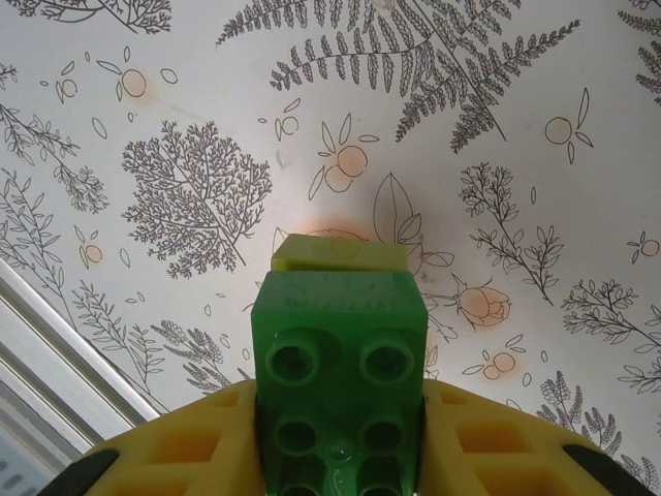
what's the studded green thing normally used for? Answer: building toy structures
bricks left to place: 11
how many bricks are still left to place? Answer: There are 11 bricks left to place.
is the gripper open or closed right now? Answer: closed on the bricks
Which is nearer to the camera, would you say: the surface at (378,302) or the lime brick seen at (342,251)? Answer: surface at (378,302)
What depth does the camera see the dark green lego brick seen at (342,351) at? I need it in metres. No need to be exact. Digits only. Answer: 0.07
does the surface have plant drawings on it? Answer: yes, it does
